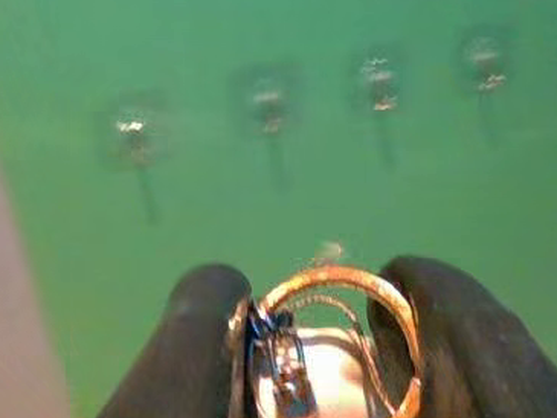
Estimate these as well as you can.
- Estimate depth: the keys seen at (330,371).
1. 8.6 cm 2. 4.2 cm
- 1. 8.6 cm
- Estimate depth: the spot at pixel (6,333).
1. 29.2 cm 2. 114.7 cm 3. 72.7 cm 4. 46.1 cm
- 4. 46.1 cm
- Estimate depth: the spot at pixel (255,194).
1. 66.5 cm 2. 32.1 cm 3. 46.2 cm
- 3. 46.2 cm
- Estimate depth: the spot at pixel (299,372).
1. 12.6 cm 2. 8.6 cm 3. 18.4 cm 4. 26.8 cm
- 2. 8.6 cm
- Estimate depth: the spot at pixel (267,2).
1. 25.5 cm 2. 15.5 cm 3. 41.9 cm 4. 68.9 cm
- 3. 41.9 cm
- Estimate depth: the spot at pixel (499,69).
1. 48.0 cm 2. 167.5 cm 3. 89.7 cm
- 1. 48.0 cm
